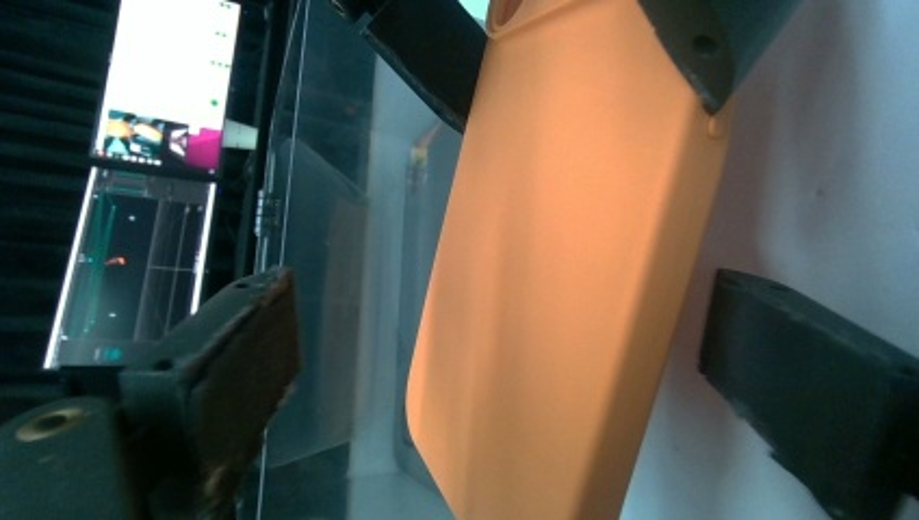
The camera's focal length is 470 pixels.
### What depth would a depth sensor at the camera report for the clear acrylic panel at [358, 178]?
35.8 centimetres

